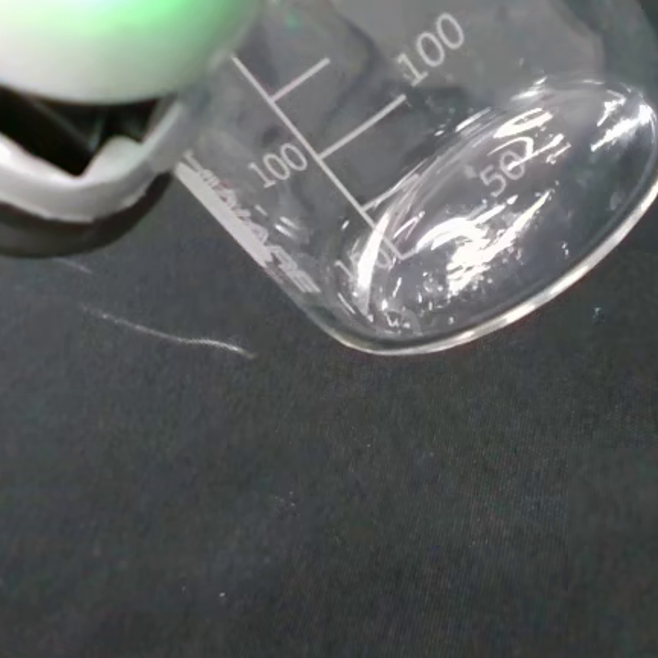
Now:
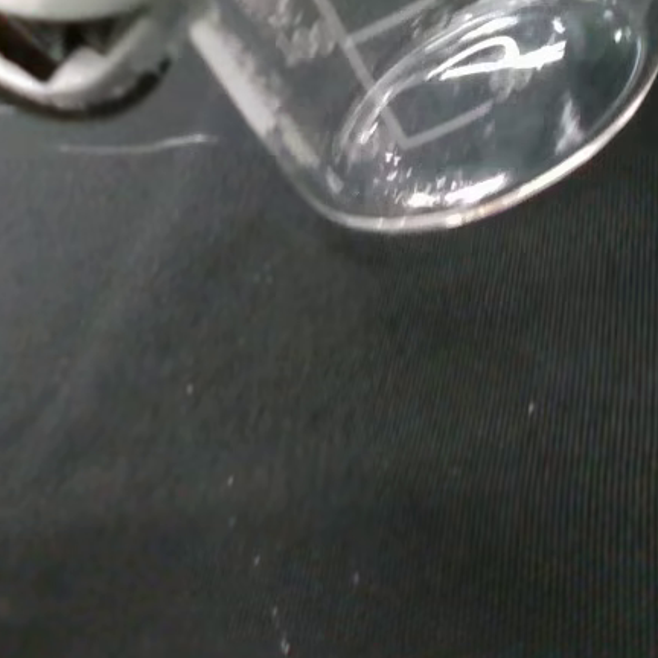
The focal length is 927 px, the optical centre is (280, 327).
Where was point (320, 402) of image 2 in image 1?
[338, 629]
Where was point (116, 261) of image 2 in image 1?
[155, 445]
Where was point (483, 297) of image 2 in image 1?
[475, 566]
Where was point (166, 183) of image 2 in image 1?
[203, 380]
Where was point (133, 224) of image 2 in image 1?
[172, 413]
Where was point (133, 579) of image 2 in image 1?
out of view
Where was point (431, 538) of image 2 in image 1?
out of view
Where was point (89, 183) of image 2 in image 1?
[129, 359]
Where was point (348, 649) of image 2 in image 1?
out of view
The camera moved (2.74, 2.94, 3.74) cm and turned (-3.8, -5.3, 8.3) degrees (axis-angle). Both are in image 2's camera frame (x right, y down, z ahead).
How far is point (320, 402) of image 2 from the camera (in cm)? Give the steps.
Same point in image 1: (338, 629)
Lens distortion: small
With the camera's turn undone = (338, 629) rotated by (3.8, 5.3, -8.3) degrees = (461, 548)
Parallax in y = 548 − 402 = 146 px
Pixels from centre = 548 − 327 = 221 px
Depth = (focal length × move down − pixels from centre × move ahead) / parallax = (927 × 2.94 − 221 × 3.74) / 146 = (2725.38 − 826.54) / 146 = 1898.84 / 146 = 13.0 cm
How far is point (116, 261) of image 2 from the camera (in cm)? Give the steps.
Same point in image 1: (155, 445)
Lens distortion: small
With the camera's turn undone = (155, 445) rotated by (3.8, 5.3, -8.3) degrees = (255, 393)
Parallax in x = 255 − 116 = 139 px
Pixels from centre = 255 − 280 = -25 px
Depth = (focal length × move right − pixels from centre × move ahead) / parallax = (927 × 2.74 − (-25) × 3.74) / 139 = (2539.98 − (-93.5)) / 139 = 2633.48 / 139 = 18.9 cm
